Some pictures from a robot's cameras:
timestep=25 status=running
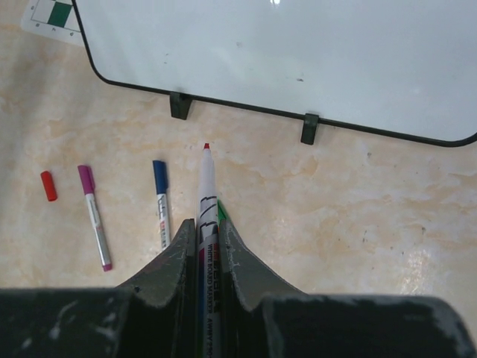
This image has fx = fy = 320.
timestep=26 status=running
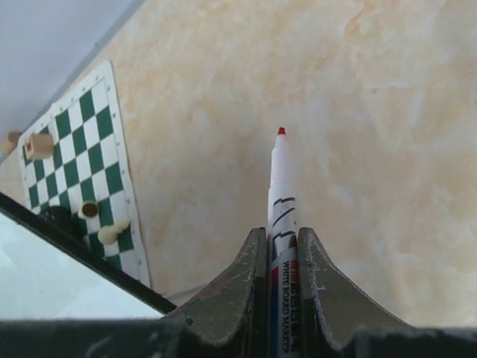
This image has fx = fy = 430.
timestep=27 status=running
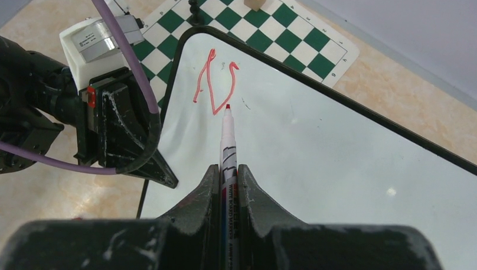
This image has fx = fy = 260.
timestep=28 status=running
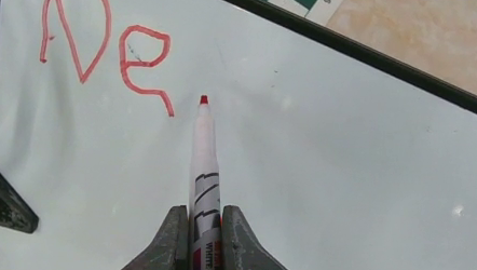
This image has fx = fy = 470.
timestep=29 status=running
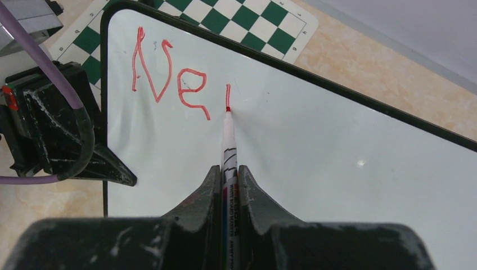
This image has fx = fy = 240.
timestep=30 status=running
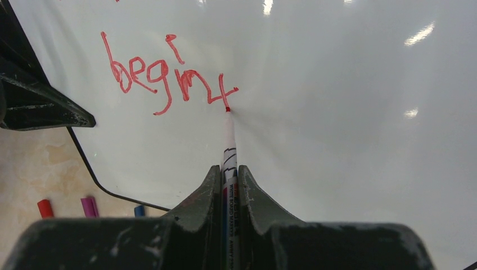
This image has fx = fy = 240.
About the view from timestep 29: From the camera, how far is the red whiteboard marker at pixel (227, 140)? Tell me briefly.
Close to 15.3 cm.
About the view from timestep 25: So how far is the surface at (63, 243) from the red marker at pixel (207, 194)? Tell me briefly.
36.1 cm or so.
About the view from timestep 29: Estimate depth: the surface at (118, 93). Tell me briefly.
19.6 cm or so.
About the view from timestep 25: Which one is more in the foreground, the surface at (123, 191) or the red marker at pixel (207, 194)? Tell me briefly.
Looks like the red marker at pixel (207, 194).
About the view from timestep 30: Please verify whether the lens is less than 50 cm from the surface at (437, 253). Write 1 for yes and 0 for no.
1
